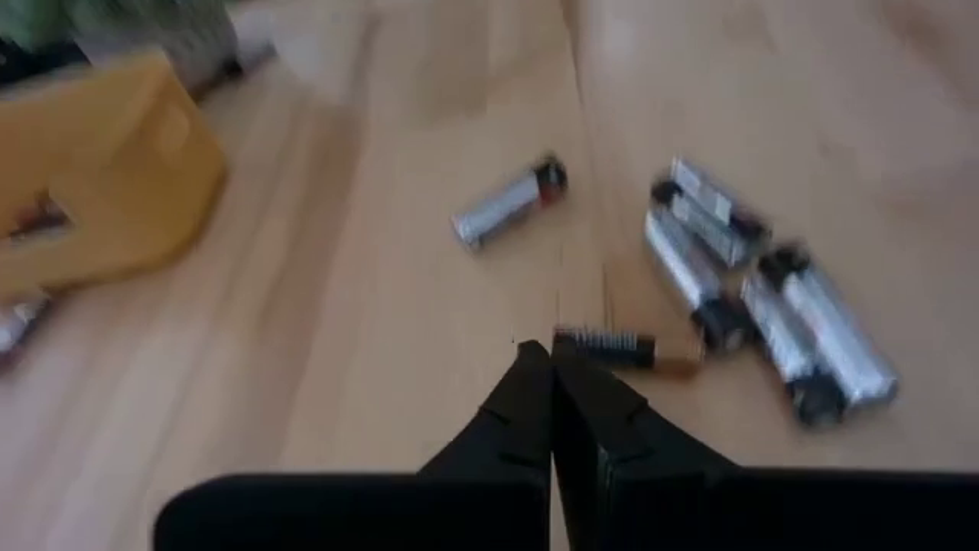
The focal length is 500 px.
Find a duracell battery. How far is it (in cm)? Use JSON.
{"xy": [719, 314], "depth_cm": 14.2}
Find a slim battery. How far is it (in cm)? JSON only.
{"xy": [814, 391], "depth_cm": 12.5}
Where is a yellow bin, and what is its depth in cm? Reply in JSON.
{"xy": [110, 150], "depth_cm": 19.8}
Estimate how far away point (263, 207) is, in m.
0.25
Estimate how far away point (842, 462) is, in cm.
12.2
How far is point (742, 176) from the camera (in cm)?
18.3
